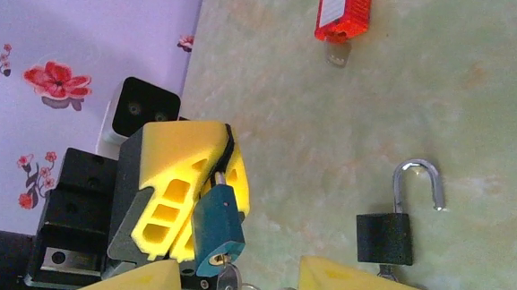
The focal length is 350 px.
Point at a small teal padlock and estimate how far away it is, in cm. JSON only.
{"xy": [217, 232], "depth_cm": 12.1}
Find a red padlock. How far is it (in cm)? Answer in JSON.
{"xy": [344, 3], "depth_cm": 25.4}
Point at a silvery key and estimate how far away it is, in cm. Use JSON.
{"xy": [229, 284], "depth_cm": 11.3}
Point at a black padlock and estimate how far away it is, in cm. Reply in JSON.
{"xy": [384, 236], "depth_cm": 19.5}
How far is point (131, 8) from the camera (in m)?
0.713
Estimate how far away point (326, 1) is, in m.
0.274
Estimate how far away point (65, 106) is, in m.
0.673
